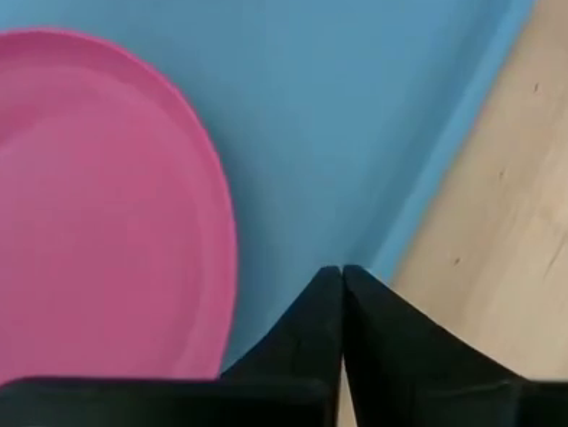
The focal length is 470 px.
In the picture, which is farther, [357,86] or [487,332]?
[357,86]

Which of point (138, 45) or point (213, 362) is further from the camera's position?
point (138, 45)

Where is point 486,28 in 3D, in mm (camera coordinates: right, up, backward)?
(107, 98, -243)

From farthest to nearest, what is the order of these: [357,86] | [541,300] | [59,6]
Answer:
[59,6], [357,86], [541,300]

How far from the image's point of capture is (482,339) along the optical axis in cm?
22.1

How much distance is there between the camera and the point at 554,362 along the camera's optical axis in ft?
0.700

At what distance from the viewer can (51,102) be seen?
0.906 feet

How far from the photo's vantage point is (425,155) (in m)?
0.226

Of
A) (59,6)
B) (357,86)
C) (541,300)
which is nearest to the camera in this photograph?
(541,300)

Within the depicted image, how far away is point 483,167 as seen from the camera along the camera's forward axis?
23.5 cm

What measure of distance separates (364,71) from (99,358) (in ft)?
0.693

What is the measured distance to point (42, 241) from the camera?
27.1 cm

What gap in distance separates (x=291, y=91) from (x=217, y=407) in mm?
241

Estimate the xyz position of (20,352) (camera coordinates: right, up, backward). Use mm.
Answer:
(-145, -77, -260)

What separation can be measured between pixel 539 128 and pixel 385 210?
8.9 centimetres

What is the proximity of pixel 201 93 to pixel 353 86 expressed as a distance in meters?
0.087

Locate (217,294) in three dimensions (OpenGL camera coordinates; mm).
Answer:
(-33, -40, -235)

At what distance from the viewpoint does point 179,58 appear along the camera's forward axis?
0.911 ft

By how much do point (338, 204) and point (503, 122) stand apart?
9.5 cm

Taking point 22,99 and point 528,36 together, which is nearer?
point 528,36

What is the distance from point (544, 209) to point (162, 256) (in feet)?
0.646

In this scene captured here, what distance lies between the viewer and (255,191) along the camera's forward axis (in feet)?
0.835

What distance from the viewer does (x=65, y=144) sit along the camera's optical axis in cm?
27.9
